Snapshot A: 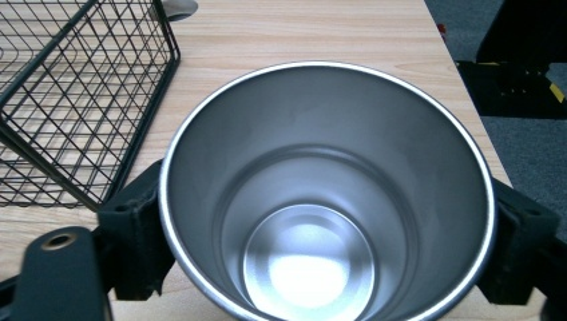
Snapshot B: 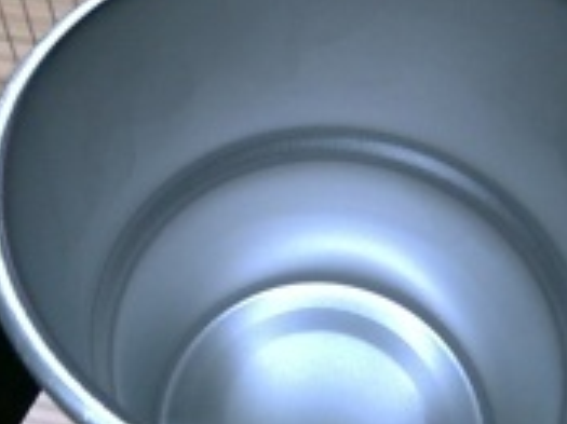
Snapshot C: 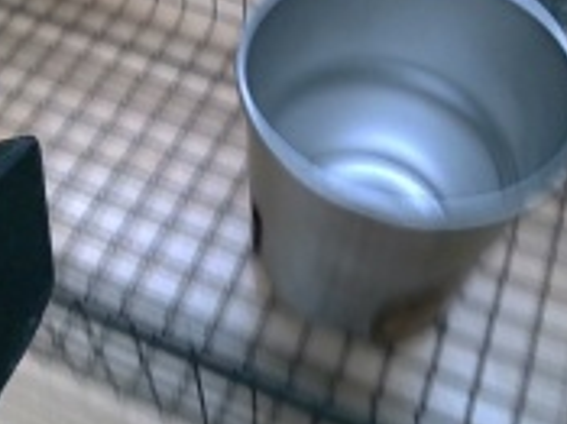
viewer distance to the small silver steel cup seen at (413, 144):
21.9 centimeters
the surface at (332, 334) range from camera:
21.2 centimeters
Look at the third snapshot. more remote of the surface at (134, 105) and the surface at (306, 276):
The surface at (134, 105)
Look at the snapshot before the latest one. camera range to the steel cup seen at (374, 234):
12.8 centimeters
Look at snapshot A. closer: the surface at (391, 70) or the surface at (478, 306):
The surface at (478, 306)
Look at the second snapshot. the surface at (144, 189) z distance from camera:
10.1 centimeters
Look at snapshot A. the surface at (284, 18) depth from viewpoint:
27.3 centimeters
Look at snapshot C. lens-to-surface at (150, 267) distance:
22.2 centimeters
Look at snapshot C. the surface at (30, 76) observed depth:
25.9 centimeters
